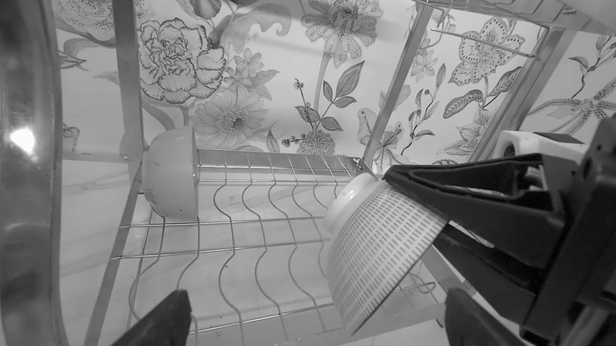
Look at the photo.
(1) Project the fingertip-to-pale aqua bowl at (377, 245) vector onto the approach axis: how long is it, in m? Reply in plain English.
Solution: Moving straight along its axis, the tool tip reaches the level of the pale aqua bowl at (377, 245) after 0.039 m.
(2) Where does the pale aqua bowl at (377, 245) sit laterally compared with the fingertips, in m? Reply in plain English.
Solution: The horizontal offset in the image from the tool tip to the pale aqua bowl at (377, 245) is 0.031 m right.
